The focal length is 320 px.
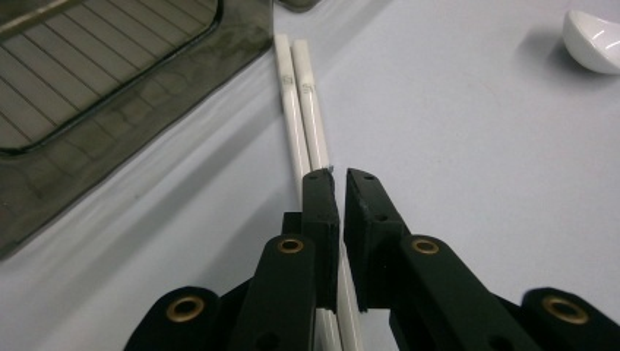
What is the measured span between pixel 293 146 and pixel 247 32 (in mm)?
55

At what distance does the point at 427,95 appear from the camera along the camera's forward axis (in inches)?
6.23

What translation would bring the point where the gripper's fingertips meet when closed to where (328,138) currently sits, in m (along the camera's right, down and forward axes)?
(-0.001, -0.024, 0.030)

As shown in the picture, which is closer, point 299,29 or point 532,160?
point 532,160

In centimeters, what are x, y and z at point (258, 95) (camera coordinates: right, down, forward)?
(-2.5, -3.8, 15.0)

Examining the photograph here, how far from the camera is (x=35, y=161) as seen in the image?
0.311 ft

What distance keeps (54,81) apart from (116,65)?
0.088 feet

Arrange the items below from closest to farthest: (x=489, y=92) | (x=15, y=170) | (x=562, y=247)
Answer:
1. (x=15, y=170)
2. (x=562, y=247)
3. (x=489, y=92)

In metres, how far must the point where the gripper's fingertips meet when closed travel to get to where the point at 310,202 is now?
0.031

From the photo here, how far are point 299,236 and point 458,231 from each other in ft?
0.283

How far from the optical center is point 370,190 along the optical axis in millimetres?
89

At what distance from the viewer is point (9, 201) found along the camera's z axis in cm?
9.6

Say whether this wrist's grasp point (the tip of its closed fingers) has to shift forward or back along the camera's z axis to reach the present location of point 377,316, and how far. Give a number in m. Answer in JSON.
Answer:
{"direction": "back", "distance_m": 0.018}

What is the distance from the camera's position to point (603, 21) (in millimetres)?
178

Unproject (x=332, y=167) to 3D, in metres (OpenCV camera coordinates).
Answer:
(0.009, -0.003, 0.130)

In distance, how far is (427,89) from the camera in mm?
160

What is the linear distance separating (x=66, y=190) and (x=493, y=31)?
0.223 meters

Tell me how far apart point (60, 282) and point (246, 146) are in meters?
0.083

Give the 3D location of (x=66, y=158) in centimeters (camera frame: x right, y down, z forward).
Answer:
(-8.0, -0.6, 10.3)

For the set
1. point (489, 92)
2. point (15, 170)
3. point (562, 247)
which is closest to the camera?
point (15, 170)

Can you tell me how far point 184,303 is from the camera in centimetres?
5.7

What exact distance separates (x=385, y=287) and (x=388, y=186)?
0.064m

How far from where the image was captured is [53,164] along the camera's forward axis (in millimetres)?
100

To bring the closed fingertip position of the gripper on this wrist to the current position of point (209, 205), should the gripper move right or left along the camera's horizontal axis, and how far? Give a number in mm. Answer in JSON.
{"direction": "left", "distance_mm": 49}

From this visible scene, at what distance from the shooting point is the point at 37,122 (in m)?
0.133

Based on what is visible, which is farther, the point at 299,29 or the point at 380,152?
the point at 299,29

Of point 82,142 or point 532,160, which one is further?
point 532,160
